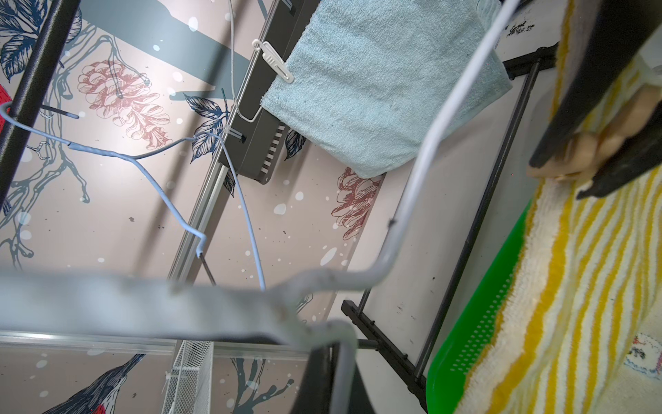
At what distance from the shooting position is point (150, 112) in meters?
0.473

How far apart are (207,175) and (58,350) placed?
0.409 m

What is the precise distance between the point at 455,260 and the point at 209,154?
554mm

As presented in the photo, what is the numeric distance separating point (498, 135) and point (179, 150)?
64.7cm

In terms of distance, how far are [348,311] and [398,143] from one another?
1.320ft

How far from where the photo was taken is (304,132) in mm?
420

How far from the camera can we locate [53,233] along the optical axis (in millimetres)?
441

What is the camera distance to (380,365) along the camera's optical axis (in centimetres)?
48.8

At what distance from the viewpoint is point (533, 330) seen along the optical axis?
0.369ft

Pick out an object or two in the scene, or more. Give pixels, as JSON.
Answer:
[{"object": "white wire hanger", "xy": [408, 204]}]

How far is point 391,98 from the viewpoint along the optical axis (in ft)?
1.330

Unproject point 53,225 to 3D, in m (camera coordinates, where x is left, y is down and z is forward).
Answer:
(0.522, 0.042, 0.440)

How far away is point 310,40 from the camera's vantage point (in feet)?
1.079

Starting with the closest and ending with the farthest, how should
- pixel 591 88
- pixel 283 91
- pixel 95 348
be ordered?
pixel 591 88 → pixel 283 91 → pixel 95 348

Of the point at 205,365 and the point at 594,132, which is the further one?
the point at 205,365

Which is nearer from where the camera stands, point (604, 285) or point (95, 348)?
point (604, 285)

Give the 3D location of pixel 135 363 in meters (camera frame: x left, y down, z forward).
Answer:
(0.400, 0.311, 0.479)

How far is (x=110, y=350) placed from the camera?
18.77 inches
